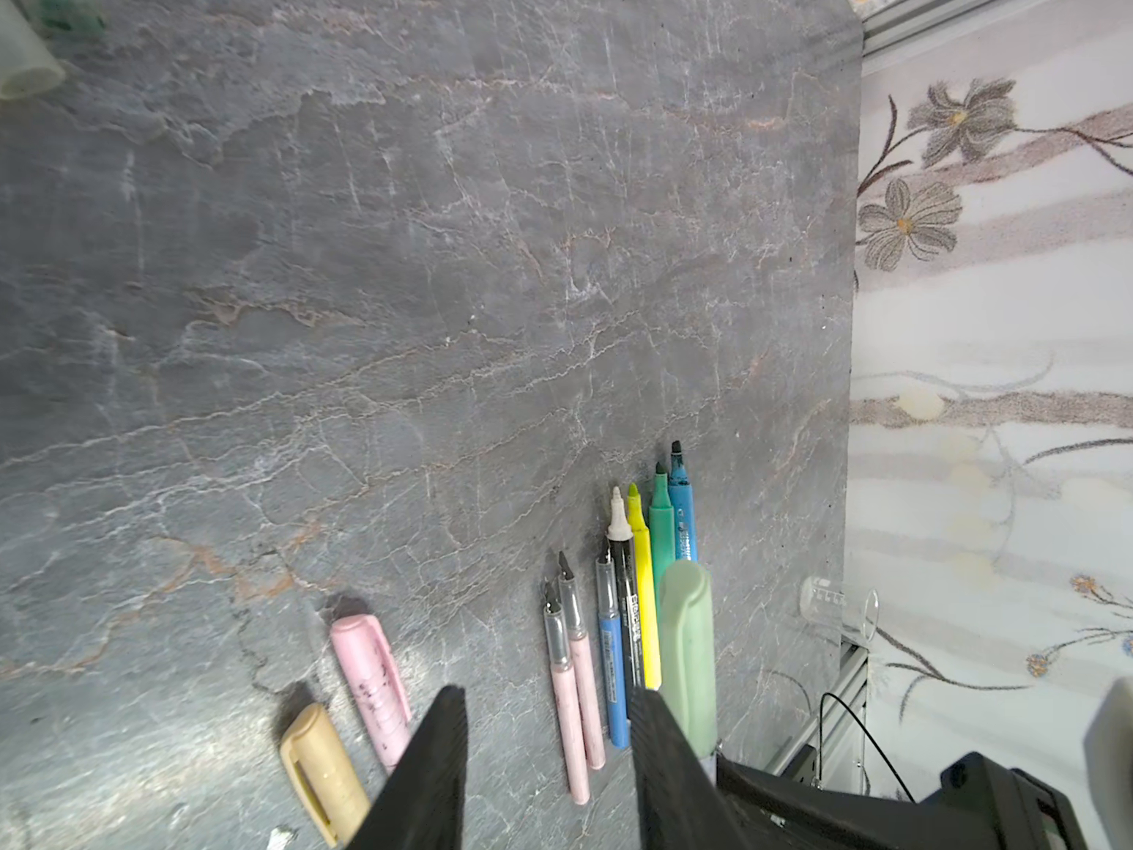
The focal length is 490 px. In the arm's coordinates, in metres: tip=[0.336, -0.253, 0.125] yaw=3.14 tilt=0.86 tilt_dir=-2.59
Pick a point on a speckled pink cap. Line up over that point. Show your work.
Speckled pink cap: pixel (370, 681)
Going straight down, the gripper lands at: (323, 573)
Error right in the image ≈ 0.011 m
Error up in the image ≈ -0.036 m
Image right, in the arm's axes = (cos(yaw), sin(yaw)) = (cos(3.14), sin(3.14)) = (-1.000, 0.002)
Image up, in the arm's axes = (-sin(yaw), cos(yaw)) = (-0.002, -1.000)
Move = error right · image right + error up · image up = 0.011 · (-1.000, 0.002) + (-0.036) · (-0.002, -1.000) = (-0.011, 0.036) m
Goal = tip + move = (0.336, -0.253) + (-0.011, 0.036) = (0.325, -0.217) m
Length of the move = √((-0.011)² + 0.036²) = 0.038 m
Lined up to begin with (within 0.02 m)? 0.038 ≥ 0.02, so no
